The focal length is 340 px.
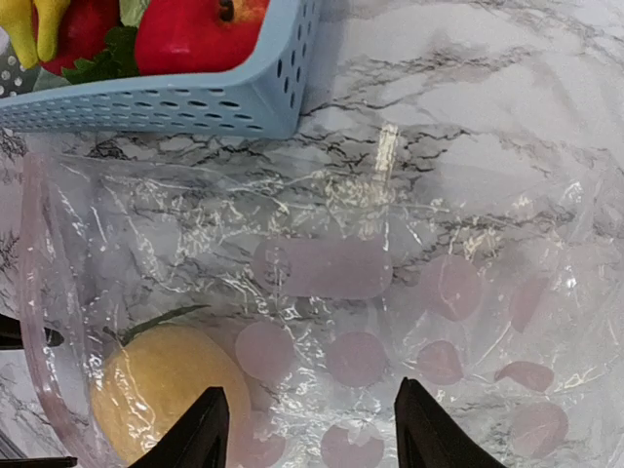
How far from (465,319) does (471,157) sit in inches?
3.28

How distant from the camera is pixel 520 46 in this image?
155 millimetres

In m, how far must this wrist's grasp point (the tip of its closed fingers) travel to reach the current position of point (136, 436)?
0.077

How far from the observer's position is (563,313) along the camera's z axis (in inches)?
5.58

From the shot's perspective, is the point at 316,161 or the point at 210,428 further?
the point at 316,161

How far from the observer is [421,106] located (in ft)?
0.541

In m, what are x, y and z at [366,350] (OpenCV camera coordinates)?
(0.031, 0.060, 0.161)

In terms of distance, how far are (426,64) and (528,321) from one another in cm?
15.1

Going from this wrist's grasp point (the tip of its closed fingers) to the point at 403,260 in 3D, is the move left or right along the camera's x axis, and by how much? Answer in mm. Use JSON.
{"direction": "right", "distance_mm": 46}

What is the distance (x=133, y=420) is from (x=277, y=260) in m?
0.104

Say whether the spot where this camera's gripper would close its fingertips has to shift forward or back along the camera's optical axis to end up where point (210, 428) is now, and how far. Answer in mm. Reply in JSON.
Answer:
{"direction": "back", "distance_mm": 19}

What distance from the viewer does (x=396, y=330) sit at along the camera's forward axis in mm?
159

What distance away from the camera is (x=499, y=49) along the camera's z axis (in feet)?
0.519

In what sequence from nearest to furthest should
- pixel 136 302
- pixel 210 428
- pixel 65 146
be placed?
1. pixel 210 428
2. pixel 136 302
3. pixel 65 146

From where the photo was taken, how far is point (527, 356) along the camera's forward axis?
0.472 ft

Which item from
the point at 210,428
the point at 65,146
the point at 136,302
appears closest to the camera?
the point at 210,428

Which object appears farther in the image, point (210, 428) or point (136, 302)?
point (136, 302)

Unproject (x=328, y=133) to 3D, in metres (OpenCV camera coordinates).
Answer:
(0.012, -0.052, 0.173)

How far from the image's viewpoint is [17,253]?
21.7cm

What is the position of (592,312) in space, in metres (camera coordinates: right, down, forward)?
(0.162, 0.046, 0.137)

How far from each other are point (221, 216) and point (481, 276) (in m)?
0.141

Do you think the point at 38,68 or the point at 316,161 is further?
the point at 38,68

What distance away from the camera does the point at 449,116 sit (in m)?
0.162

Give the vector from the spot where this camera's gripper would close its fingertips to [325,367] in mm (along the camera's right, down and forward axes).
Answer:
(8, 19, 70)

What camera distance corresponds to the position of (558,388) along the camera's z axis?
0.138 metres

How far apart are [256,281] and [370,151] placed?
0.295 feet

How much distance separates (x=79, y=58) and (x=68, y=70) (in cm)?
1.2
